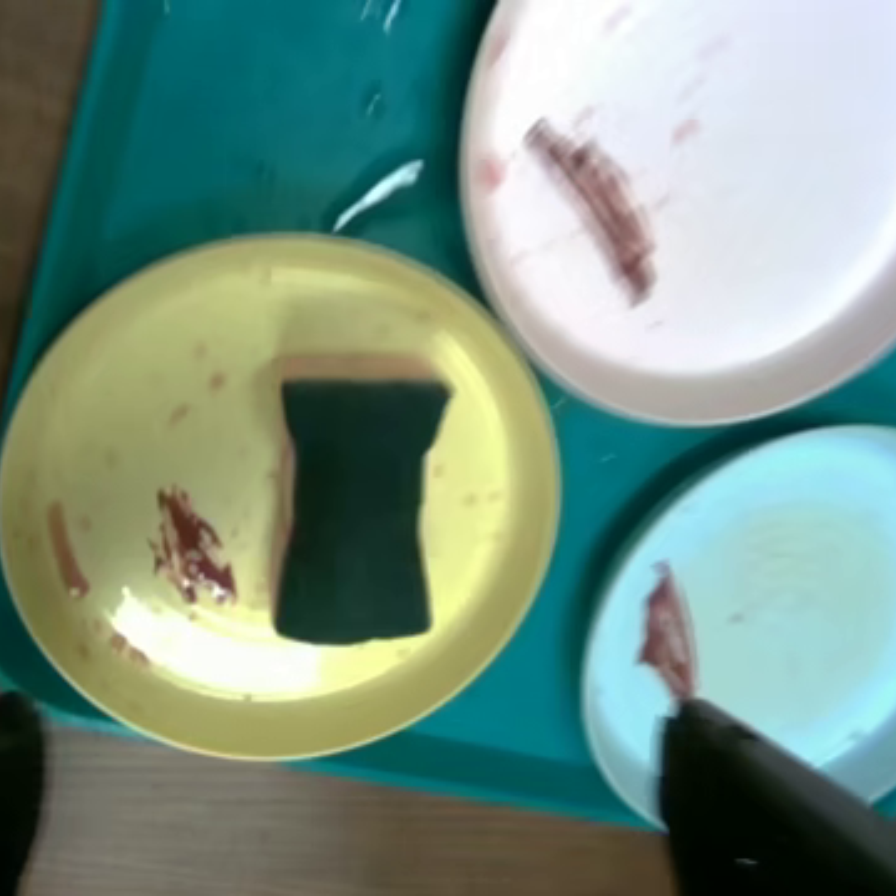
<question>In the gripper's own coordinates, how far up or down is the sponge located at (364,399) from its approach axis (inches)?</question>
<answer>down 1 inch</answer>
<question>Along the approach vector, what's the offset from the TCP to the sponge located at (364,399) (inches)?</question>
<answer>6 inches</answer>
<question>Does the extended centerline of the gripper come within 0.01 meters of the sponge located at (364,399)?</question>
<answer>no</answer>
